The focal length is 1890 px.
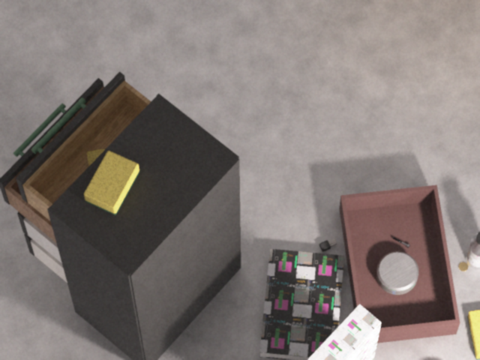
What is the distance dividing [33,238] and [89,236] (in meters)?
0.38

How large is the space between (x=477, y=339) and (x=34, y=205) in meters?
0.97

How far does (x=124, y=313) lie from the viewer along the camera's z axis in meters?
3.55

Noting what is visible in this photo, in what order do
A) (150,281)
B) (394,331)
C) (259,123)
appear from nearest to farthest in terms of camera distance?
(150,281)
(394,331)
(259,123)

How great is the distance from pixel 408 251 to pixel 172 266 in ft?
2.13

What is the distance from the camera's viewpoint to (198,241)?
11.520 feet

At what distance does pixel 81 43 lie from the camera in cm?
410.9

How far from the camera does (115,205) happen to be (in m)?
3.31

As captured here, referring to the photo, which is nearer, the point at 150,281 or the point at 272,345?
the point at 150,281

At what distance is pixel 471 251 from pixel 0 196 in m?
0.99

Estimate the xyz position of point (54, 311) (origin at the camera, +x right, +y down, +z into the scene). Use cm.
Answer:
(-38.0, 26.9, 387.6)

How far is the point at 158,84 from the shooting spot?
13.355ft

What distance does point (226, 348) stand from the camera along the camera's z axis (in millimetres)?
3844

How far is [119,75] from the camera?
11.331 ft

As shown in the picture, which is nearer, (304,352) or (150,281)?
(150,281)

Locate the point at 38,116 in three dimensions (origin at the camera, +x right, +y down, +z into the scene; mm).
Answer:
(-430, -135, 4043)

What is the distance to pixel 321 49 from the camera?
161.43 inches
